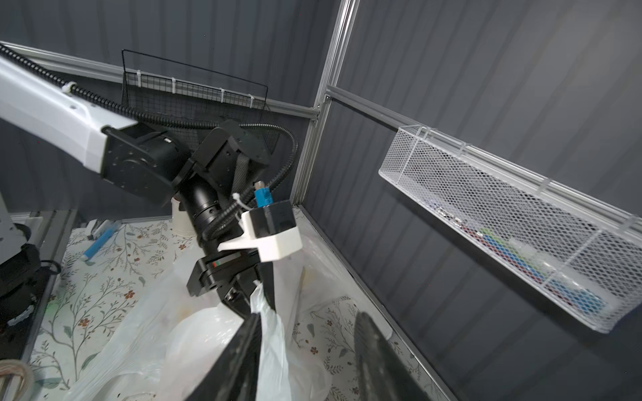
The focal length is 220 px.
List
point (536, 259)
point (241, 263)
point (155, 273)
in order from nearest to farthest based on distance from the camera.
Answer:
point (241, 263) → point (536, 259) → point (155, 273)

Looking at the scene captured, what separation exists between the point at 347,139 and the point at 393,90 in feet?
0.719

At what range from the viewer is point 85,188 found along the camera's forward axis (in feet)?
2.067

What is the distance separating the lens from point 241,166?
0.766ft

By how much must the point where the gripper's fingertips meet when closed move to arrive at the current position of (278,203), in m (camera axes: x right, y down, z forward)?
(-0.029, -0.046, 0.098)

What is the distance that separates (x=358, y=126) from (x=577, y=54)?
1.569ft

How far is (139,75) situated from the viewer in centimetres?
53.9

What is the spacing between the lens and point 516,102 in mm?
411

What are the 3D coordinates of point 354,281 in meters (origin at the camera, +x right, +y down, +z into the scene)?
(0.128, 0.233, 0.665)

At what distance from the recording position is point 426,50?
0.547 metres

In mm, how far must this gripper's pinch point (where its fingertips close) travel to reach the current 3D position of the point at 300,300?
541

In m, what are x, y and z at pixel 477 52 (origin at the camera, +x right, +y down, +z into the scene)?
(0.341, -0.276, 0.459)

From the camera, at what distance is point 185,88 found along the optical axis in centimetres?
60.8

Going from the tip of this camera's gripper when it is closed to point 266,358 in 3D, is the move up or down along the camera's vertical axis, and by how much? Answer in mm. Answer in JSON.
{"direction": "down", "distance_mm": 86}

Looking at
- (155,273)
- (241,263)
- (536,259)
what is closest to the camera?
(241,263)

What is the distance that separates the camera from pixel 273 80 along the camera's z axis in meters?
0.743

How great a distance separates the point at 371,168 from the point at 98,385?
2.394ft

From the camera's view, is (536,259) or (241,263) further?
(536,259)

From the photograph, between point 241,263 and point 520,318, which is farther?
point 520,318

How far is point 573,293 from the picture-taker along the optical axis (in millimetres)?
291

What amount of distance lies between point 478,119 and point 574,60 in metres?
0.139

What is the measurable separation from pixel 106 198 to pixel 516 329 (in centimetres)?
105.9

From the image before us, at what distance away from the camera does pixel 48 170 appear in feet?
1.879

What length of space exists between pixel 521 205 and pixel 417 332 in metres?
0.405

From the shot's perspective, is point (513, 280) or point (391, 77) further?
point (391, 77)

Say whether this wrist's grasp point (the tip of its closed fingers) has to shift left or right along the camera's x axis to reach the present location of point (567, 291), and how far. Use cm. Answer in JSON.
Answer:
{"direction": "right", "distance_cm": 33.5}

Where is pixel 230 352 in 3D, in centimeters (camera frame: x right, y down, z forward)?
(-2.6, 4.6, 7.1)
